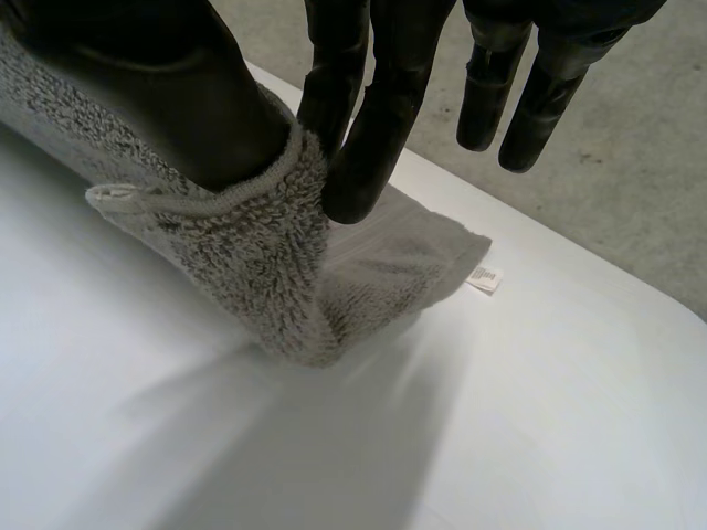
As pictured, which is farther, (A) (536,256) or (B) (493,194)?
(B) (493,194)

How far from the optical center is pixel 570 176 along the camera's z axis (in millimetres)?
599

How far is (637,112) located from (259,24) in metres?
0.586

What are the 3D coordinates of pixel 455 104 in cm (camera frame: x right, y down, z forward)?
(15.5, -23.0, 63.4)

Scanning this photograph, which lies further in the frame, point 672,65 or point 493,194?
point 493,194

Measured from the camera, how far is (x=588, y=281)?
0.520 meters

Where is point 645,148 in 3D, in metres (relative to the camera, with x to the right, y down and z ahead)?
(0.379, -0.145, 0.552)

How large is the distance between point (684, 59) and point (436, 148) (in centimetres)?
31.2

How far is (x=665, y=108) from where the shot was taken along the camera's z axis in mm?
530

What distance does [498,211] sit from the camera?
0.603 meters

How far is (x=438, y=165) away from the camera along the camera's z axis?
672 millimetres

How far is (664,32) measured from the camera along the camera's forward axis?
0.509 m

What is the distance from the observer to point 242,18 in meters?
0.737

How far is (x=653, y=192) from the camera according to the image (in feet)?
1.848

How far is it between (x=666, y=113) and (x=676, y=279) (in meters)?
0.221

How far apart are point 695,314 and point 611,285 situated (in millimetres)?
159

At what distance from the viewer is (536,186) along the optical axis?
622 mm

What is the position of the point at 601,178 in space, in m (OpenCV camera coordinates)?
(0.340, -0.112, 0.583)

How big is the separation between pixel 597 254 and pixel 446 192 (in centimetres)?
23.7

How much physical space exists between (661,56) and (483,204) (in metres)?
0.266
